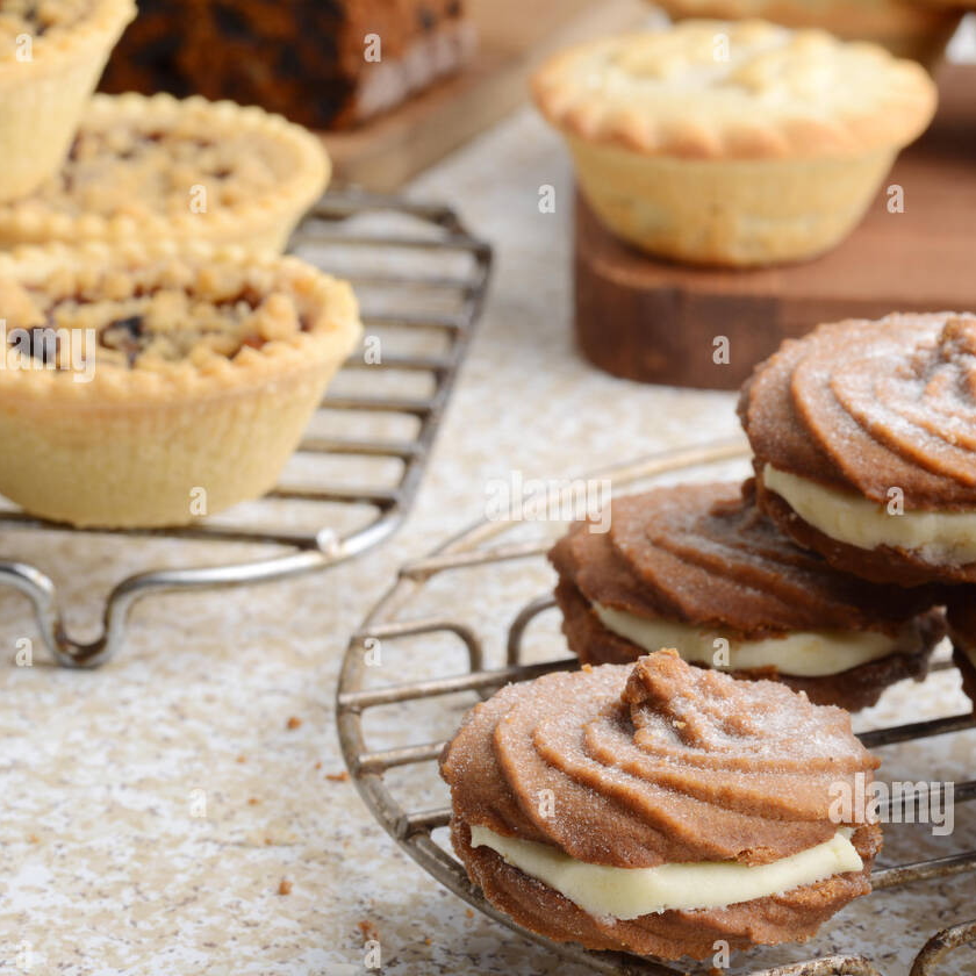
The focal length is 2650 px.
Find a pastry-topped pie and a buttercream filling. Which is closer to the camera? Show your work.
Pastry-topped pie: at (130, 375), depth ≈ 41.4 cm
Buttercream filling: at (669, 878), depth ≈ 31.8 cm
Comparison: 31.8 < 41.4
Closer: buttercream filling
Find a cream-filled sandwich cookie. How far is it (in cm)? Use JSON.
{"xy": [660, 809], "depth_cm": 31.6}
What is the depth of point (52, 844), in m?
0.385
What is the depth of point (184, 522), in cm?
45.0
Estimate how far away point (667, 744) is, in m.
0.326
